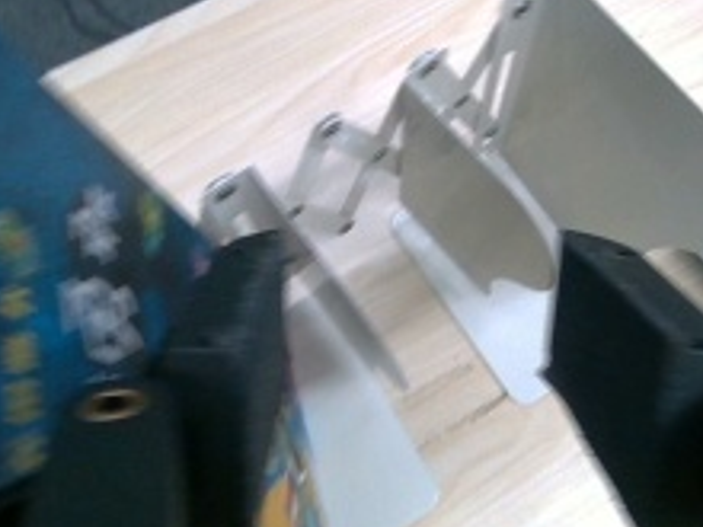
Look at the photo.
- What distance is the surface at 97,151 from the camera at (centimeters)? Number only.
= 19.1
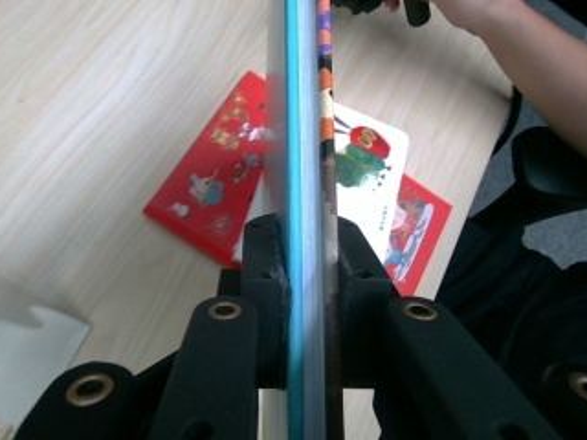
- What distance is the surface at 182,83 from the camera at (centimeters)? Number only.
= 37.5
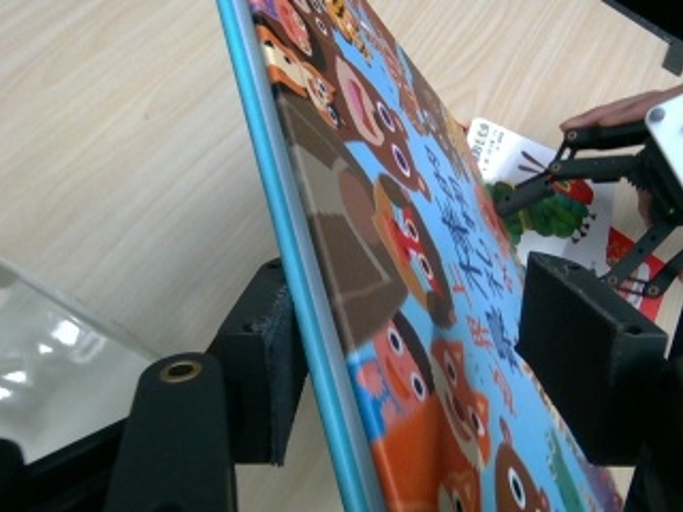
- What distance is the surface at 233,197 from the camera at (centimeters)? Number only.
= 32.9
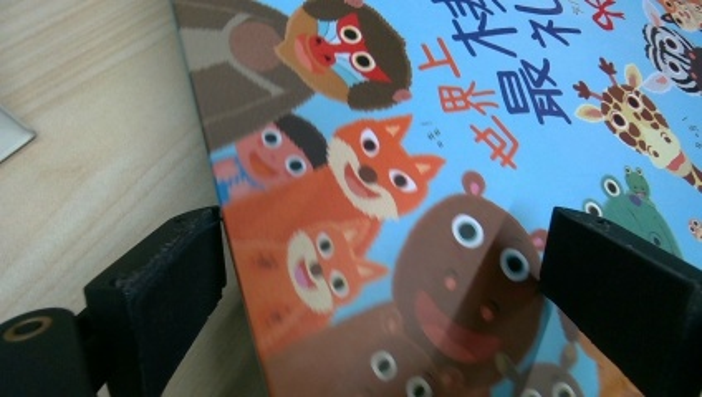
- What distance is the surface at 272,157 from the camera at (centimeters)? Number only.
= 9.3
